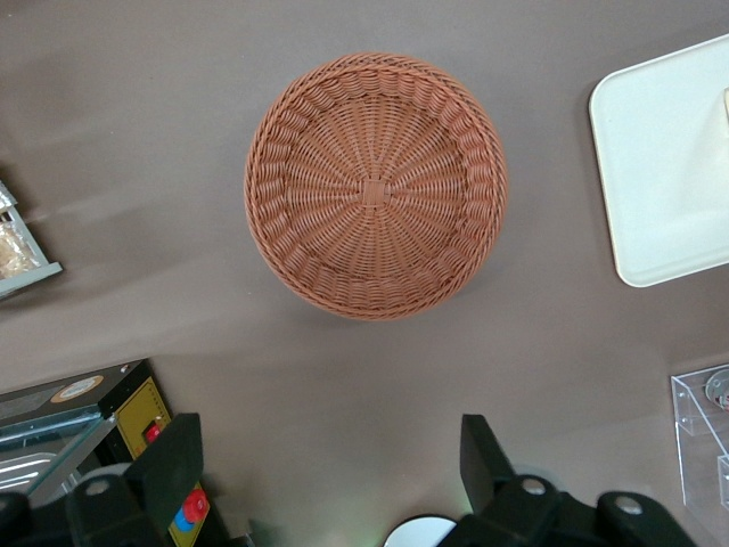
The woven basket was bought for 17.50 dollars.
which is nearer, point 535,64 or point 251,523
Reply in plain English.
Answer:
Comparing point 535,64 and point 251,523, the smaller distance from the camera belongs to point 535,64.
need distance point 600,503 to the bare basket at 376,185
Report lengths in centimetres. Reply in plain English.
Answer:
The estimated distance from the bare basket at 376,185 to point 600,503 is 46.4 centimetres.
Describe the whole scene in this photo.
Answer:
A round, empty woven basket sits on a plain grey-brown surface, with part of a pale tray to its right. Dark gripper parts reach in along the bottom edge, near a black and yellow device with red and blue parts. A clear plastic object is cut off at the lower right, and a pale frame holding something in shiny clear wrapping is cut off at the left.
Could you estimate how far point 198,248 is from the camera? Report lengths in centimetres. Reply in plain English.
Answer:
The distance between the camera and point 198,248 comes out to 57.0 centimetres.
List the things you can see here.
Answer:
Woven basket, pale tray, black and yellow device, clear plastic object, pale frame with wrapped contents, white round object, dark gripper parts
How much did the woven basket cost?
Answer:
17.50 dollars
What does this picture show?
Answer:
It shows a view over a grey-brown surface with a woven basket in the middle, other objects cut off around the edges and dark gripper parts at the bottom.
